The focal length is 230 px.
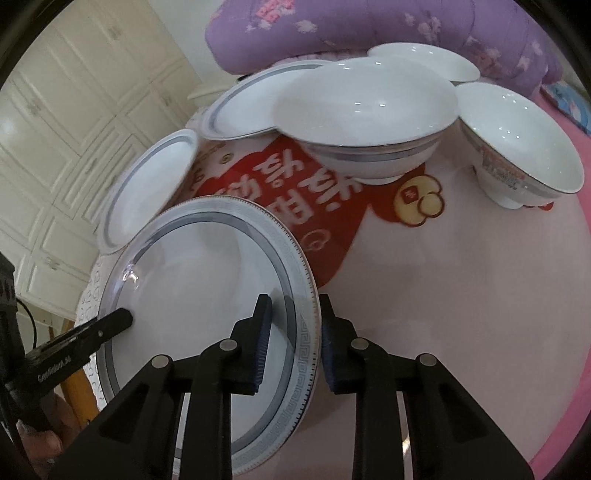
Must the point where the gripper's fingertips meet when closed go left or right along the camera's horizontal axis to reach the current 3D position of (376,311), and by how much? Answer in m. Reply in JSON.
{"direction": "right", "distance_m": 0.052}

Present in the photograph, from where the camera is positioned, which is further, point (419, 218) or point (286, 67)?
point (286, 67)

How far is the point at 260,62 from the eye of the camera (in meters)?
0.527

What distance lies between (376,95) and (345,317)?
0.179 meters

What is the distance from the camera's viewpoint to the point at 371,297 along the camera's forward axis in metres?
0.133

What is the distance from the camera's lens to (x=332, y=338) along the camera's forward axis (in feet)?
0.266

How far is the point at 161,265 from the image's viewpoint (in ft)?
0.559

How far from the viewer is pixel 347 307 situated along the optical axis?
0.446 feet

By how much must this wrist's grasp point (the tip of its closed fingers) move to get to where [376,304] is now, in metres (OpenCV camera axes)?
(0.052, 0.001, 0.001)

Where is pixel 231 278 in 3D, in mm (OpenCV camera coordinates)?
(-40, 24, 152)

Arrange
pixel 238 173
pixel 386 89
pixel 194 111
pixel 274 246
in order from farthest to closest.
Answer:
pixel 194 111
pixel 238 173
pixel 386 89
pixel 274 246

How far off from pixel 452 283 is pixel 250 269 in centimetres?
13.2

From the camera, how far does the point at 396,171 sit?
0.400ft

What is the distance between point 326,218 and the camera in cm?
17.0

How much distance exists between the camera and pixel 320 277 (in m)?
0.151

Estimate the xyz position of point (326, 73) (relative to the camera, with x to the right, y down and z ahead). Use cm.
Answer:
(3.2, -14.8, 15.7)

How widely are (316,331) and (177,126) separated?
203.6 cm

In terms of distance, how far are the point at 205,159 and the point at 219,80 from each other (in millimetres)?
1434

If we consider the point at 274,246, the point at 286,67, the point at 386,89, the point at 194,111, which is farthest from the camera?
the point at 194,111

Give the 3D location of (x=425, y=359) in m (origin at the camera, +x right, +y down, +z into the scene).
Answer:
(0.048, 0.041, 0.062)

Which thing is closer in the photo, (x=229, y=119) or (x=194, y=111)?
(x=229, y=119)

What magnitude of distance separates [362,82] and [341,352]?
202 mm

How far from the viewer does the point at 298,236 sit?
6.70 inches

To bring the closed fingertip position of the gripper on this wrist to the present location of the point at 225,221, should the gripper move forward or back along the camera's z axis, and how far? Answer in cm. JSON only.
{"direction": "forward", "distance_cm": 2.6}

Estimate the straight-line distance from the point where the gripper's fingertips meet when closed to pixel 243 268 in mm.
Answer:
42

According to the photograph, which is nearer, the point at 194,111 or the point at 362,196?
the point at 362,196

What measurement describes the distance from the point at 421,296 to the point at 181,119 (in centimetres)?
207.2
